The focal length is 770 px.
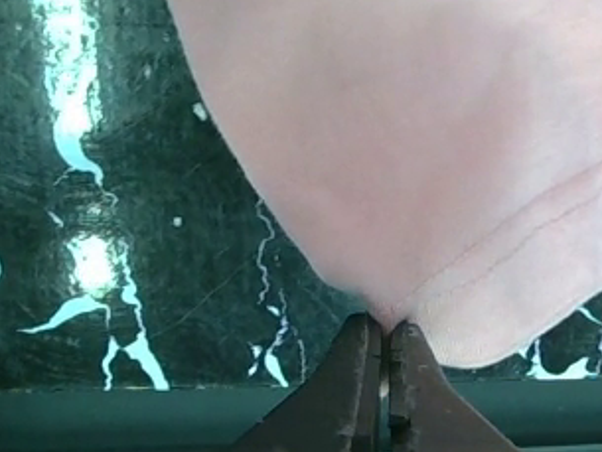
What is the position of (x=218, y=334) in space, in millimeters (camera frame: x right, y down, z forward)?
(-22, 30, 218)

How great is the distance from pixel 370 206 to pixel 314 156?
1.8 centimetres

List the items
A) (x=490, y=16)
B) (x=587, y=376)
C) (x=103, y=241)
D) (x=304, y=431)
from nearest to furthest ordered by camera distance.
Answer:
(x=304, y=431), (x=490, y=16), (x=103, y=241), (x=587, y=376)

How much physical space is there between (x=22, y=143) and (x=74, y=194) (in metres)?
0.02

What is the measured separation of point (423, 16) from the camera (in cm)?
17.5

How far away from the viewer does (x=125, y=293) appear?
0.696 ft

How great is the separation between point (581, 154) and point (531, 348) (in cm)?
6.6

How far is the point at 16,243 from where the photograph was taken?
8.10 inches

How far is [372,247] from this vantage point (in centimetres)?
19.0

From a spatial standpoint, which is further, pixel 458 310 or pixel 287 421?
pixel 458 310

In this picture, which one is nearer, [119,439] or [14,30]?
[14,30]

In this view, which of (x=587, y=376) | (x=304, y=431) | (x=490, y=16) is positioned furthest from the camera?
(x=587, y=376)

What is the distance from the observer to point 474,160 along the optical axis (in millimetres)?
185

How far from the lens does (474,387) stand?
0.23 m

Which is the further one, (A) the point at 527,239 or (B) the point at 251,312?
(B) the point at 251,312

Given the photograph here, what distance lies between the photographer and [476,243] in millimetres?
190

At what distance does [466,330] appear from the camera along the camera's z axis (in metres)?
0.20

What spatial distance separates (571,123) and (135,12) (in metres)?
0.11

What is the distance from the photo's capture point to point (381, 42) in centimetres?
17.7

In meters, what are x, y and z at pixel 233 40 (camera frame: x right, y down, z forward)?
(-0.015, -0.042, 0.178)

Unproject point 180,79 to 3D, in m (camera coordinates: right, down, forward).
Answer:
(-0.028, -0.035, 0.190)

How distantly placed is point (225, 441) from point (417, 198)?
9.9 centimetres

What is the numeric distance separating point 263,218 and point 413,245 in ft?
0.14
